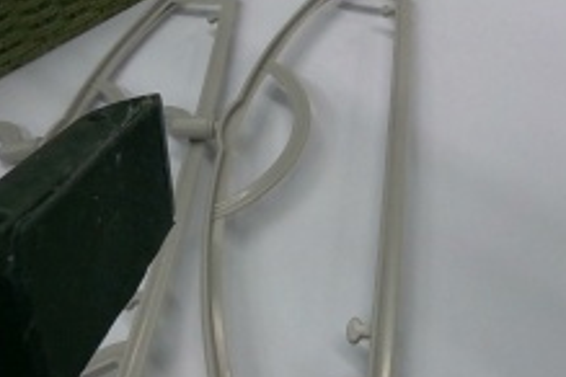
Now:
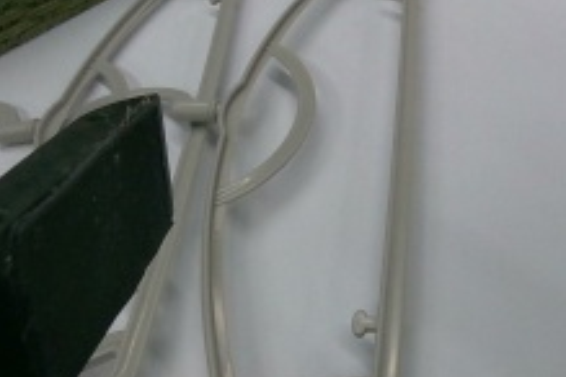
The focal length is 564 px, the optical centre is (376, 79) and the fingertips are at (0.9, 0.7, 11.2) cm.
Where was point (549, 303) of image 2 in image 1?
[541, 308]
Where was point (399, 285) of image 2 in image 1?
[392, 293]
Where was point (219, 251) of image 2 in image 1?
[217, 263]
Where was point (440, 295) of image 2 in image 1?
[433, 302]
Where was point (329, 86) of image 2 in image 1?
[324, 102]
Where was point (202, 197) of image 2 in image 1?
[201, 211]
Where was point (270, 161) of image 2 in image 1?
[267, 175]
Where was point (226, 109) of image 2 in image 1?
[224, 125]
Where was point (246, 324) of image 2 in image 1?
[244, 333]
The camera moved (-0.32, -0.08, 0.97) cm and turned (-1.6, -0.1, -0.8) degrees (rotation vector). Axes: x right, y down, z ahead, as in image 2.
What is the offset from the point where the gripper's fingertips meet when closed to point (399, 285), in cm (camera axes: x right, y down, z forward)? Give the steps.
Same point in image 1: (392, 293)
Lens distortion: small
With the camera's turn undone = (392, 293) rotated by (1.6, 0.1, 0.8) degrees = (390, 275)
Disparity in y = 275 - 285 = -10 px
Pixels from centre = 275 - 79 = 196 px
Depth = (focal length * move down - pixels from centre * move ahead) / disparity = (564 * (-0.08) - 196 * 0.97) / (-10) = (-45.12 - 190.12) / (-10) = -235.24 / (-10) = 23.5 cm
Right of the camera = (x - centre x) * depth / focal length = (399 - 376) * 23.5 / 564 = 1.0 cm
Down from the camera = (y - centre y) * depth / focal length = (285 - 79) * 23.5 / 564 = 8.6 cm
From the fingertips = (right, down, depth) - fingertips = (1.0, 8.6, 23.5) - (0.9, 0.7, 11.2) = (0.1, 7.9, 12.3) cm
Between the fingers? no
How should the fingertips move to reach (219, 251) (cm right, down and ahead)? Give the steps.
Same point in image 1: (217, 263)
Lens distortion: small
With the camera's turn undone = (217, 263) rotated by (1.6, 0.1, 0.8) degrees = (217, 243)
Disparity in y = 243 - 251 = -8 px, too small to triangulate
Depth ~ 26.4 cm
Right of the camera = (x - centre x) * depth / focal length = (219 - 376) * 26.4 / 564 = -7.3 cm
Down from the camera = (y - centre y) * depth / focal length = (251 - 79) * 26.4 / 564 = 8.1 cm
From the fingertips = (right, down, depth) - fingertips = (-7.3, 8.1, 26.4) - (0.9, 0.7, 11.2) = (-8.2, 7.4, 15.2) cm
Between the fingers? no
